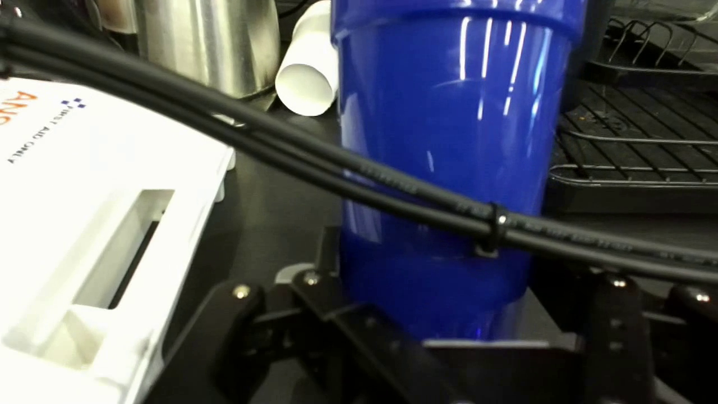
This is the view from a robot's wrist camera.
Input: The blue cup located at (437, 129) or the black drying rack located at (633, 197), which one's closer?
Output: It's the blue cup.
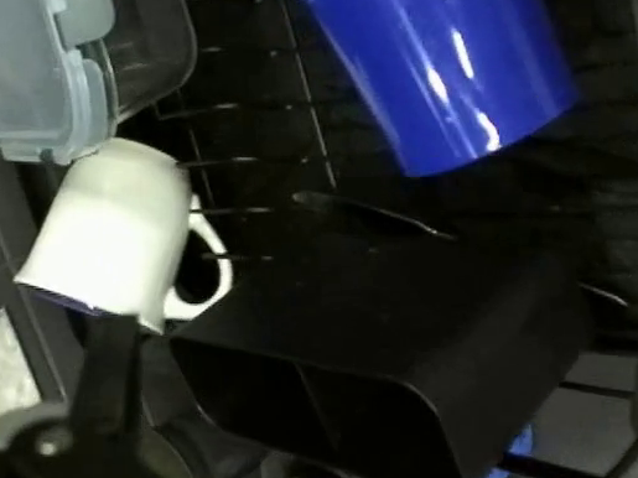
Input: The black two-compartment holder located at (383, 322) or the white mug located at (110, 235), which one's closer?
Output: It's the black two-compartment holder.
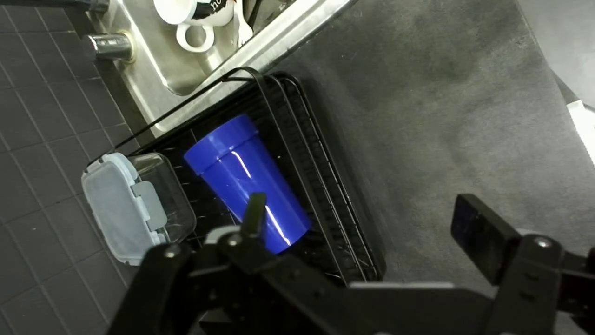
Input: The spot at (260, 150) or the pale lid located at (119, 209), which one's closer?
Output: It's the spot at (260, 150).
